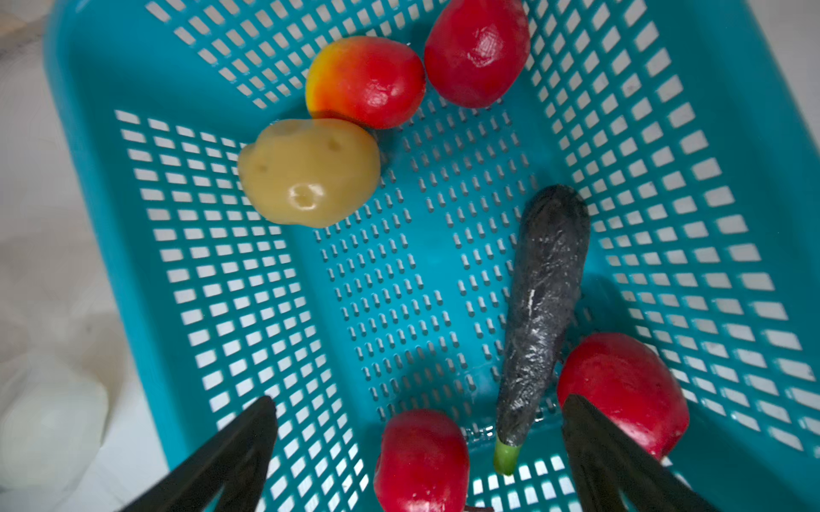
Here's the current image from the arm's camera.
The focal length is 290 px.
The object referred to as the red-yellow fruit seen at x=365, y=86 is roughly 0.075 m long.
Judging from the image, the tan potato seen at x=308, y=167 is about 0.090 m long.
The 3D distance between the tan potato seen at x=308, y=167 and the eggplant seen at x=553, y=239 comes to 0.148 m.
